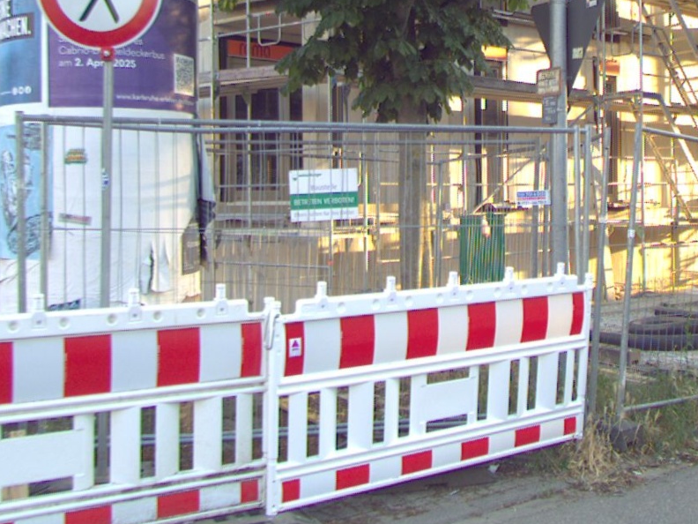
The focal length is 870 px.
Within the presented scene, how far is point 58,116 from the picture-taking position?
15.8 feet

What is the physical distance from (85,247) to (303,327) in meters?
6.86

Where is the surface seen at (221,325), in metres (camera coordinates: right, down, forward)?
(-1.81, 0.86, 12.70)

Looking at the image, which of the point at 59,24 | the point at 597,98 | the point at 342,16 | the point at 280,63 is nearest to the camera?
the point at 59,24

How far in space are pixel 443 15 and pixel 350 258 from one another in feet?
19.2

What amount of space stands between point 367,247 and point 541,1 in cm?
513

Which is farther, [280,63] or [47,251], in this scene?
[280,63]

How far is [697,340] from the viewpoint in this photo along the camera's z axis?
937 centimetres

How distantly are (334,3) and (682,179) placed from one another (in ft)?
42.0

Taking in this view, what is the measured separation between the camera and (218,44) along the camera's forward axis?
13678 mm

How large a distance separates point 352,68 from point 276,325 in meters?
5.66

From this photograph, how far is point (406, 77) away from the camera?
7.42 meters

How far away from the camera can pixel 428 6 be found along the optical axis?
719 centimetres

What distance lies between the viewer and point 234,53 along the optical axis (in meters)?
13.8

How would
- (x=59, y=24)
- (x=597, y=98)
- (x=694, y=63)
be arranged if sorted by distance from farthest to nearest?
(x=694, y=63)
(x=597, y=98)
(x=59, y=24)

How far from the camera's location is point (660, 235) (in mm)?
17023

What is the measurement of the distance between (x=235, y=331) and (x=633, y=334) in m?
5.25

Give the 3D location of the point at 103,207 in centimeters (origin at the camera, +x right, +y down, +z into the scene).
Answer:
(-153, -33, 555)

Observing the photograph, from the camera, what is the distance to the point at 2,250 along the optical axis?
5.73 meters

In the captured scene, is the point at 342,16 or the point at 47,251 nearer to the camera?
the point at 47,251

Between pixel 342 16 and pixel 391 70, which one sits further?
pixel 391 70

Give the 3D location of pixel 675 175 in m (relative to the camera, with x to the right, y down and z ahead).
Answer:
(5.79, -1.48, 15.18)

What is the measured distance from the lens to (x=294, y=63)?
23.8 ft
